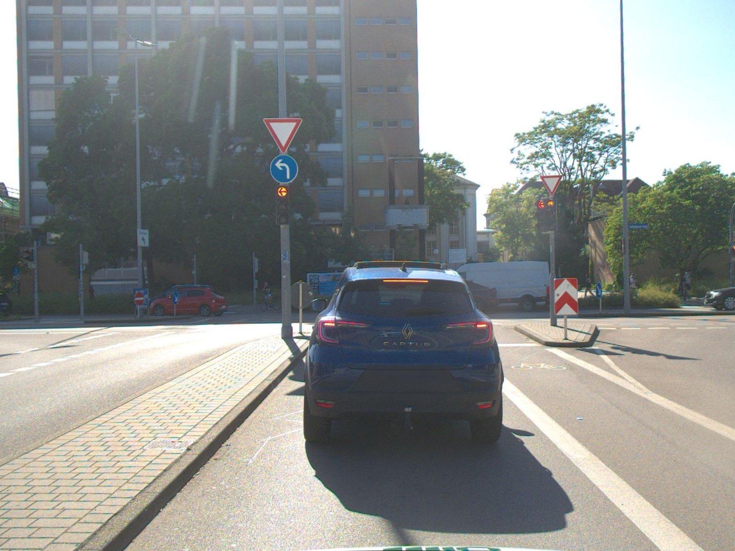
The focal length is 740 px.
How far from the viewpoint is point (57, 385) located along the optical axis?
10751mm

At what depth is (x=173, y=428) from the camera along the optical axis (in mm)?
6796

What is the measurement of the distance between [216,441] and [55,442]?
4.25 feet

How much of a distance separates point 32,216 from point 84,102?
33.3m

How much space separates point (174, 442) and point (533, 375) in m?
6.34

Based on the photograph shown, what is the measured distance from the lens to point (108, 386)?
10443 millimetres

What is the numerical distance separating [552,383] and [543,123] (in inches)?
2432

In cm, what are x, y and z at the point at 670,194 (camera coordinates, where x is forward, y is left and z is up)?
(4459, -1859, 470)

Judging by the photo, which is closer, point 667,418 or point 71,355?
point 667,418

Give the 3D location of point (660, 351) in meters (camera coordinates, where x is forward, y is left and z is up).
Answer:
(14.14, -5.67, -1.41)

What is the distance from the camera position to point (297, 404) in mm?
8625

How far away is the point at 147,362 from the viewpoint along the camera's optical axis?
43.2 feet

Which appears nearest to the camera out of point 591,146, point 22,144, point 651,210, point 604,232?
point 651,210

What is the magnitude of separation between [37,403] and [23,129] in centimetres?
8123

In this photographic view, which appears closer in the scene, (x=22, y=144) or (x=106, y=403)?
(x=106, y=403)

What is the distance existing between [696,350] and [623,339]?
2.33 metres

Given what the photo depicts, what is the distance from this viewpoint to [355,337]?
6.24 m

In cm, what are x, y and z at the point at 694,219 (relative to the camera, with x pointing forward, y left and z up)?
(4283, -1924, 312)

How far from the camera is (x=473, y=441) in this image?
6.64 m

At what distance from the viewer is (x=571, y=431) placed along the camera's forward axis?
7.24 metres

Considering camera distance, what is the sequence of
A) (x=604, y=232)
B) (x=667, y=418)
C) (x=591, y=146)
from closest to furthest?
1. (x=667, y=418)
2. (x=604, y=232)
3. (x=591, y=146)

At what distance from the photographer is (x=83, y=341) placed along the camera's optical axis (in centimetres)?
1962

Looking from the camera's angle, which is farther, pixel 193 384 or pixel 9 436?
pixel 193 384
